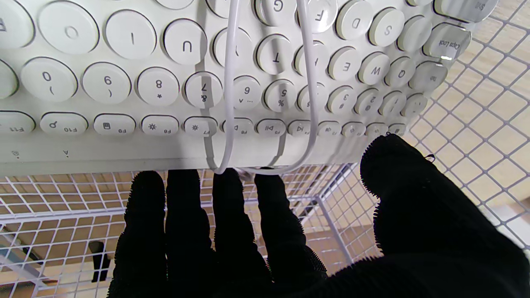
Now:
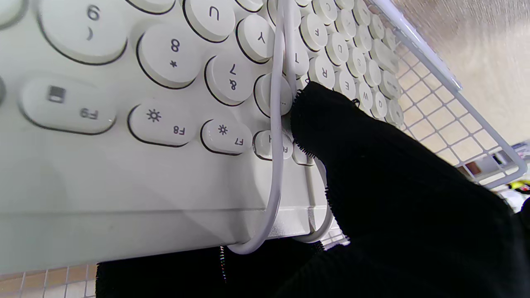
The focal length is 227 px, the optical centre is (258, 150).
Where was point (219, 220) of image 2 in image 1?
moved
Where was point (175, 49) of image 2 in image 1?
moved
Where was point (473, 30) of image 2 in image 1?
out of view
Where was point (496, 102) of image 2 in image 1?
out of view
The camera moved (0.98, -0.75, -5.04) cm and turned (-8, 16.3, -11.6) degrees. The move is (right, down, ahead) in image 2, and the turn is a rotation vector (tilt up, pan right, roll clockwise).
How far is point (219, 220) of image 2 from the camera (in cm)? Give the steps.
Match in image 1: it moved, so can't triangulate
Depth ≈ 8.1 cm
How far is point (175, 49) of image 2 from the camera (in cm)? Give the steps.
Match in image 1: it moved, so can't triangulate
Depth ≈ 7.7 cm
